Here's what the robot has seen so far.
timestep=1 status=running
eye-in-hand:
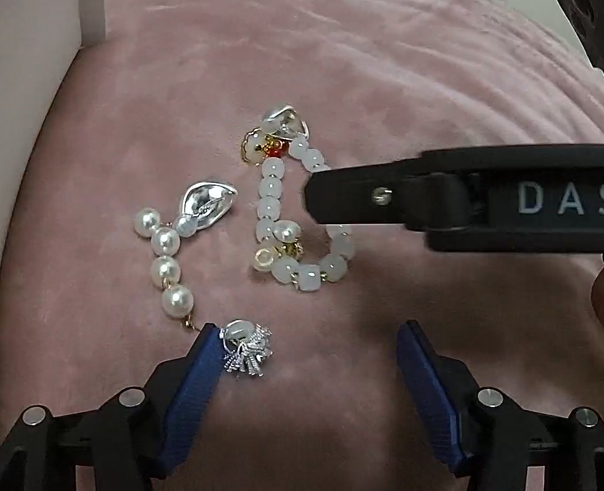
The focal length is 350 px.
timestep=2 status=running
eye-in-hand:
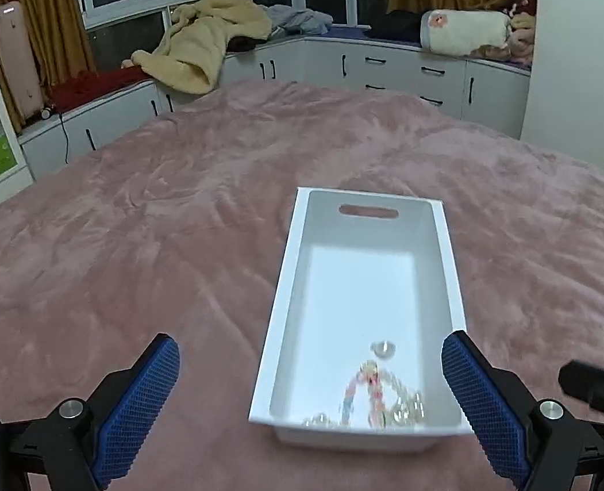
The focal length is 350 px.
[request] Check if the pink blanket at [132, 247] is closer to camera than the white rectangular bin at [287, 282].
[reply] no
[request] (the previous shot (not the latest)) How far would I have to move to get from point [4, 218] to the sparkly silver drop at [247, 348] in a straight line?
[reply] 11.9 centimetres
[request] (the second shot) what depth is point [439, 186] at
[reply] 60.5 centimetres
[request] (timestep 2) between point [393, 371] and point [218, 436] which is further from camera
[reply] point [393, 371]
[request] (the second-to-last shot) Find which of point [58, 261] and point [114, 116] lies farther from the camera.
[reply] point [114, 116]
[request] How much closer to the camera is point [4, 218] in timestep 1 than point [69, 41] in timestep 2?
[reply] 117.3 centimetres
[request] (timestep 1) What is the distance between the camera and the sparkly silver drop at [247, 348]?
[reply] 11.3 centimetres
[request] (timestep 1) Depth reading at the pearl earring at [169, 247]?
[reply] 12.7 centimetres
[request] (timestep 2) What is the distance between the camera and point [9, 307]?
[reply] 48.6 centimetres
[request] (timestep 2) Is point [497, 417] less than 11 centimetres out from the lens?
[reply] yes
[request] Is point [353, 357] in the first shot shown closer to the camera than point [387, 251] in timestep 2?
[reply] yes
